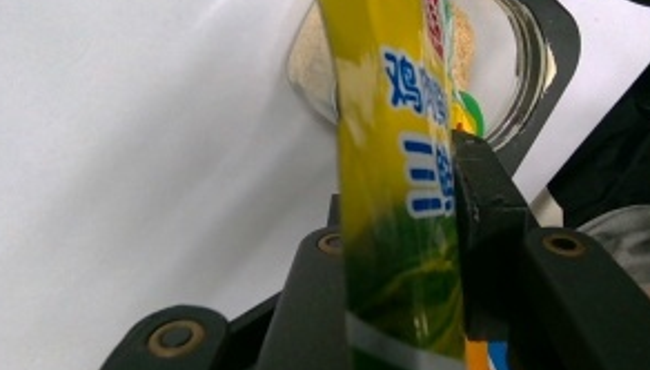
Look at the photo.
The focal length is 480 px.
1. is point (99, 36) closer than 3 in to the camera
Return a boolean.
False
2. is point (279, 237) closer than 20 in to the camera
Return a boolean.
True
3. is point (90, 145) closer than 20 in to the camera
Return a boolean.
True
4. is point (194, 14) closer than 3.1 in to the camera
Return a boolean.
False
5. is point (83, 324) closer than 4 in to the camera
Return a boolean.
False
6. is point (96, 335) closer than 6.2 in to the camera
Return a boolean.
False
